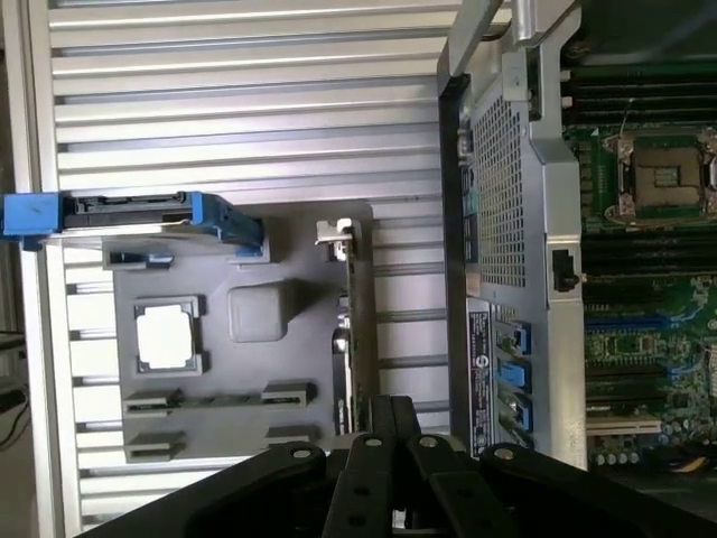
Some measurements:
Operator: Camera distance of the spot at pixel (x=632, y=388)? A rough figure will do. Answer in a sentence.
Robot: Judging by eye, the spot at pixel (x=632, y=388) is 35 cm from the camera.
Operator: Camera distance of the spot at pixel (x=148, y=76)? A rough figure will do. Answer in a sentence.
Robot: Judging by eye, the spot at pixel (x=148, y=76) is 37 cm from the camera.
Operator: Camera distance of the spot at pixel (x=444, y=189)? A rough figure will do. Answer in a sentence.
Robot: Judging by eye, the spot at pixel (x=444, y=189) is 35 cm from the camera.
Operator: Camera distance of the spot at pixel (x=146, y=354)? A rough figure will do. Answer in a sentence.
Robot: Judging by eye, the spot at pixel (x=146, y=354) is 35 cm from the camera.
